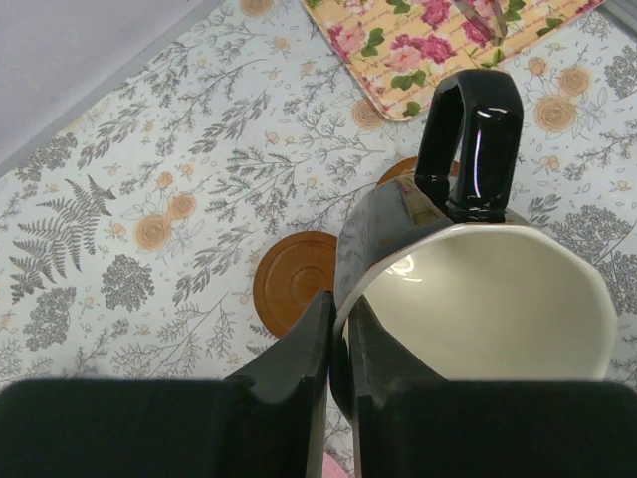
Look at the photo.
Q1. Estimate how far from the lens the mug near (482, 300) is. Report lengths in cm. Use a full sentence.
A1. The estimated depth of the mug near (482, 300) from the camera is 15.0 cm.

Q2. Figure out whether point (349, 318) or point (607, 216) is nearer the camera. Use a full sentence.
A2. Of point (607, 216) and point (349, 318), the lower depth value goes to point (349, 318).

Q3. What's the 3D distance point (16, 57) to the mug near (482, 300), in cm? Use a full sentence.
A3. Taking depth into account, point (16, 57) and the mug near (482, 300) are 51.9 cm apart.

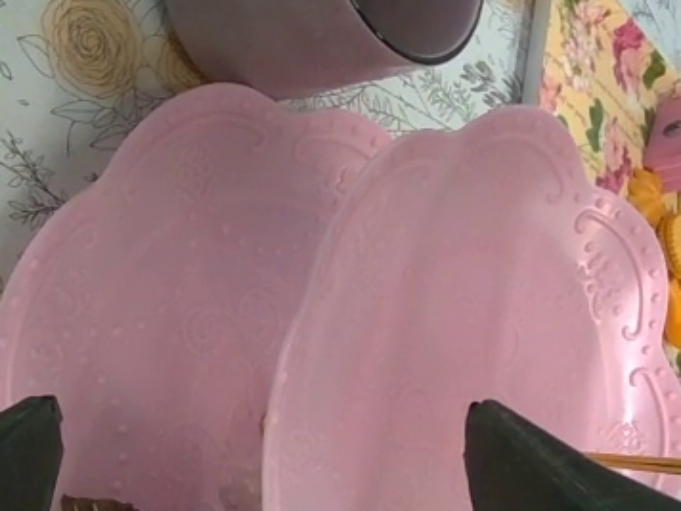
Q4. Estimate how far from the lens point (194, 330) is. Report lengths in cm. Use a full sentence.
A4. The estimated depth of point (194, 330) from the camera is 29.6 cm.

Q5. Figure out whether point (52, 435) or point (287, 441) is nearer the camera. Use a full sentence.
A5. Of point (287, 441) and point (52, 435), the lower depth value goes to point (52, 435).

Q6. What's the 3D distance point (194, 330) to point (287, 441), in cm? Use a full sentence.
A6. Taking depth into account, point (194, 330) and point (287, 441) are 12.4 cm apart.

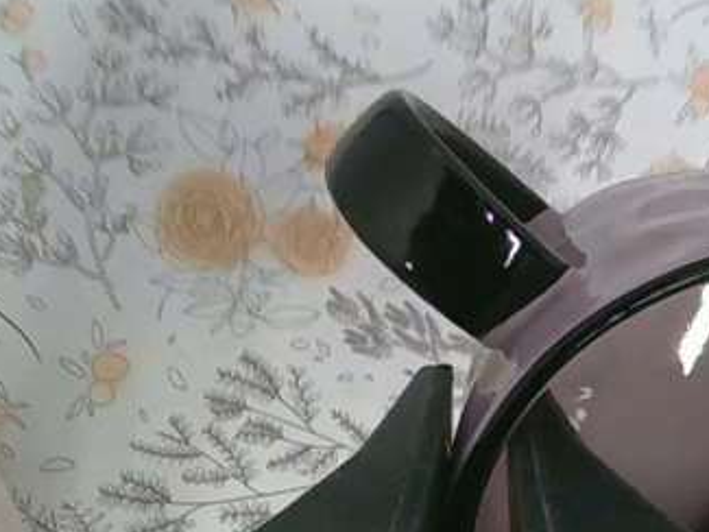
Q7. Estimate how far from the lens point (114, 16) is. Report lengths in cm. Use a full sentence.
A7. The estimated depth of point (114, 16) from the camera is 38.3 cm.

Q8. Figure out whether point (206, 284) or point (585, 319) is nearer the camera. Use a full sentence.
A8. Of point (585, 319) and point (206, 284), the lower depth value goes to point (585, 319).

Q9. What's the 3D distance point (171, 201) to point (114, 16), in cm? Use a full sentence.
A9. Taking depth into account, point (171, 201) and point (114, 16) are 7.7 cm apart.

